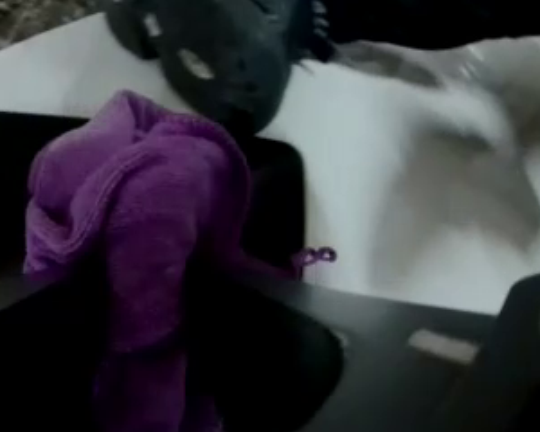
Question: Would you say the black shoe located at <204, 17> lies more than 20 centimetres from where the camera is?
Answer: no

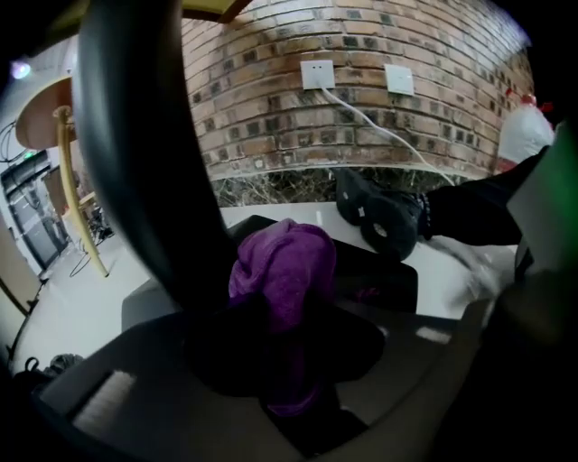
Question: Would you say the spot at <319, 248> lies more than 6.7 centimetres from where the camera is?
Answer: yes

